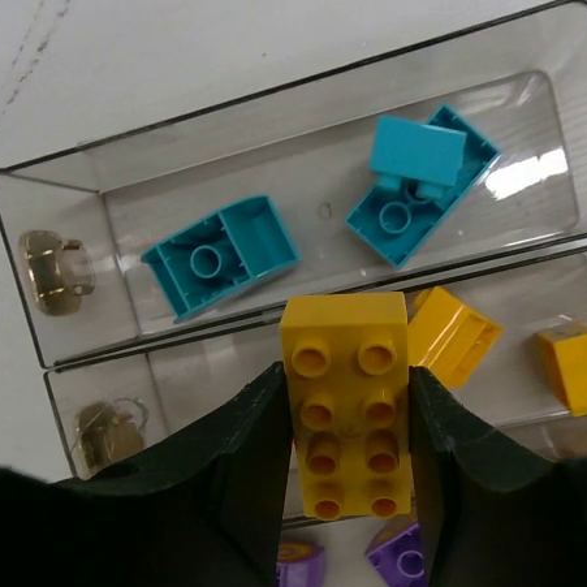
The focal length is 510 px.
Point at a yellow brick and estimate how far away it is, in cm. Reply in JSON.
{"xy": [344, 341], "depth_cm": 12.6}
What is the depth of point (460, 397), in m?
0.241
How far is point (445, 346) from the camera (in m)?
0.181
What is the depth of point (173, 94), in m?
0.240
